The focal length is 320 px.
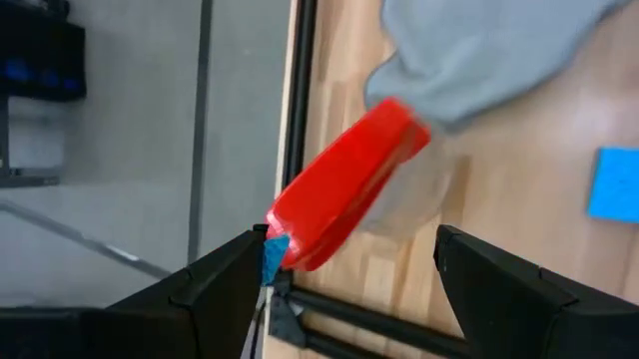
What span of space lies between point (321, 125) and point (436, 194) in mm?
166

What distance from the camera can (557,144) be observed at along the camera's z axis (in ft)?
1.00

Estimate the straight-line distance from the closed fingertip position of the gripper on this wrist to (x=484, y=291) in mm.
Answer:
43

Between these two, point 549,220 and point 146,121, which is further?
point 146,121

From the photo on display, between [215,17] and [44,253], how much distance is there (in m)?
2.56

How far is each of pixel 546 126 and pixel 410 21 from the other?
17.1cm

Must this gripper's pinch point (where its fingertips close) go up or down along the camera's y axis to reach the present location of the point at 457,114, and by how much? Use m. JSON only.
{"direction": "up", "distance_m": 0.086}

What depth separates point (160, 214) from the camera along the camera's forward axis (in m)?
1.99

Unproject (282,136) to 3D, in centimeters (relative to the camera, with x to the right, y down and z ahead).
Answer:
(-5.5, -6.3, 44.0)

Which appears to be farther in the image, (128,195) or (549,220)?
(128,195)

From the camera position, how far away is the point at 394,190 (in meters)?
0.38

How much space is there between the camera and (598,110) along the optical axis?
289 millimetres

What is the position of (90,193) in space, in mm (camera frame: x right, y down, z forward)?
(-1691, 83, 2335)

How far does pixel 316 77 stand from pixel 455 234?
0.36 metres

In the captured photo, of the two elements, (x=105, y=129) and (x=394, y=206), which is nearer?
(x=394, y=206)

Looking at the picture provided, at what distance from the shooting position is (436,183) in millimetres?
358

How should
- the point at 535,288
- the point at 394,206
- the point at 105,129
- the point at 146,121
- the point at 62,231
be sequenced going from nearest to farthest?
the point at 535,288, the point at 394,206, the point at 146,121, the point at 105,129, the point at 62,231

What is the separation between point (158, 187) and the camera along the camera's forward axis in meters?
1.97

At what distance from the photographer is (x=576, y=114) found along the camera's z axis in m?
0.30

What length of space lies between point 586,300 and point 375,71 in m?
0.32

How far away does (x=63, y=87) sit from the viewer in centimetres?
219.6

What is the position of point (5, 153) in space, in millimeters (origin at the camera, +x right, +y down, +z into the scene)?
(-2534, -236, 2564)

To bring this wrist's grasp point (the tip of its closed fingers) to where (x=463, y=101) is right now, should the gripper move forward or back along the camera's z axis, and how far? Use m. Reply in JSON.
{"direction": "forward", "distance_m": 0.201}

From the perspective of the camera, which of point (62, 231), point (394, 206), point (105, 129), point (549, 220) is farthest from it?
point (62, 231)

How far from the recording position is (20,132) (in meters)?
2.71

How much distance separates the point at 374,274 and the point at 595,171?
0.25 meters

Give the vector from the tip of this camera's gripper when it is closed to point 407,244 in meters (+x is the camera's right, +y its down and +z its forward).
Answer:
(0.090, 0.054, 0.268)
